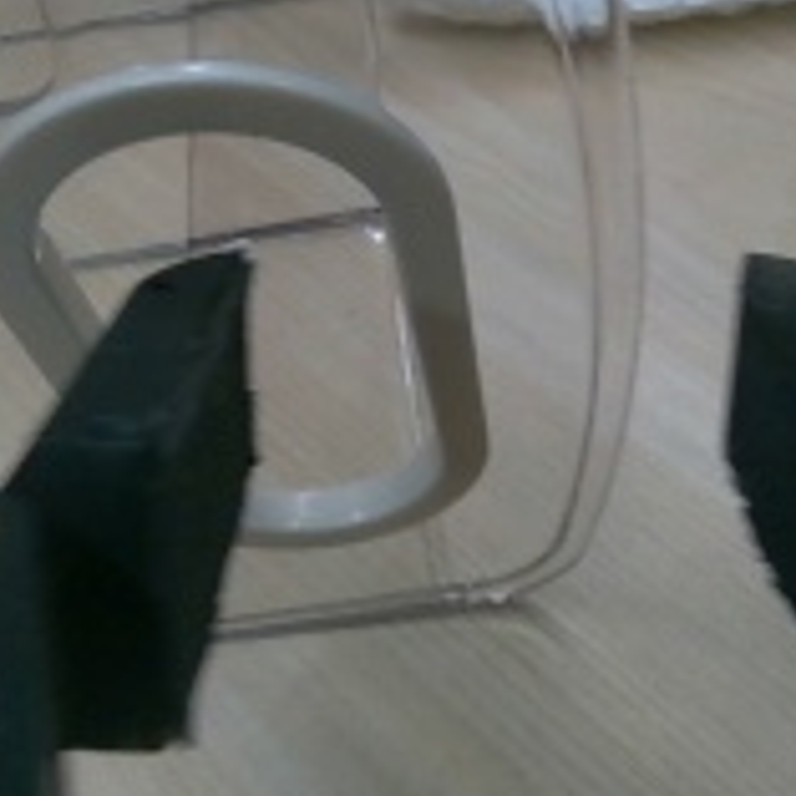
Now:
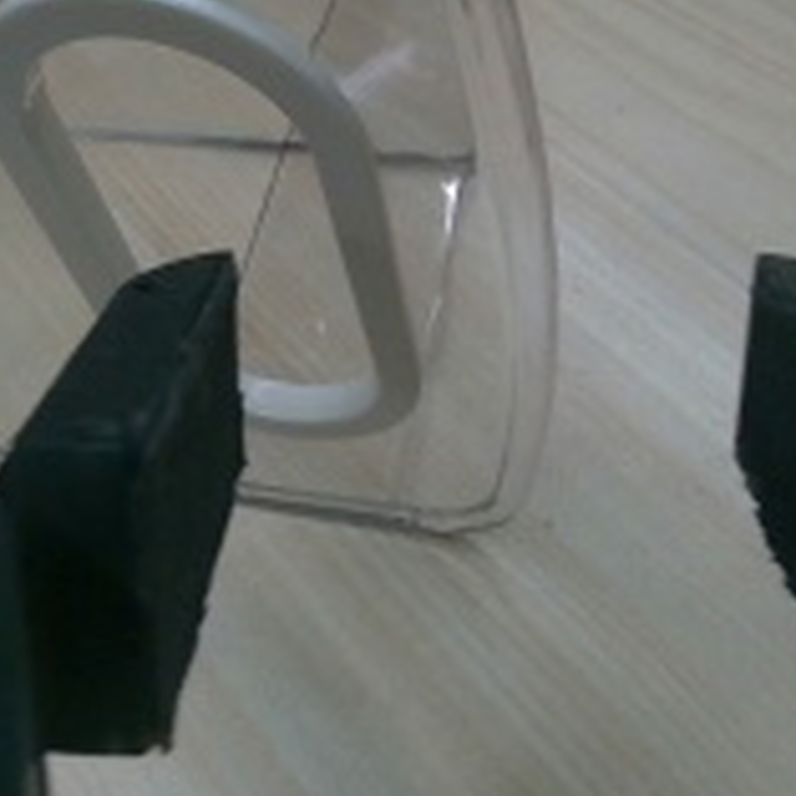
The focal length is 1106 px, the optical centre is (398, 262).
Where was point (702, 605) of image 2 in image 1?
[179, 210]
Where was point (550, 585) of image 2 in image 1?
[70, 212]
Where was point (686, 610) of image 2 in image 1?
[167, 214]
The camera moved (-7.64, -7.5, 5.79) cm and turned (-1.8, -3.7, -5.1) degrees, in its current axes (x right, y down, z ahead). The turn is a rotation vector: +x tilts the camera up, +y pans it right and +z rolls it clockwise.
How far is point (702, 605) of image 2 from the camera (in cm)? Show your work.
In image 1: (179, 210)
Lens distortion: small
With the camera's turn undone = (179, 210) rotated by (1.8, 3.7, 5.1) degrees = (259, 160)
Disparity in y = 160 − 605 = -445 px
Pixels from centre = 160 − 262 = -102 px
Depth = (focal length × move down − pixels from centre × move ahead) / disparity = (1106 × (-7.5) − (-102) × 5.79) / (-445) = (-8295 − (-590.58)) / (-445) = -7704.42 / (-445) = 17.3 cm
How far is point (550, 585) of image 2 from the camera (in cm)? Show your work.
In image 1: (70, 212)
Lens distortion: small
With the camera's turn undone = (70, 212) rotated by (1.8, 3.7, 5.1) degrees = (153, 153)
Disparity in y = 153 − 585 = -432 px
Pixels from centre = 153 − 262 = -109 px
Depth = (focal length × move down − pixels from centre × move ahead) / disparity = (1106 × (-7.5) − (-109) × 5.79) / (-432) = (-8295 − (-631.11)) / (-432) = -7663.89 / (-432) = 17.7 cm
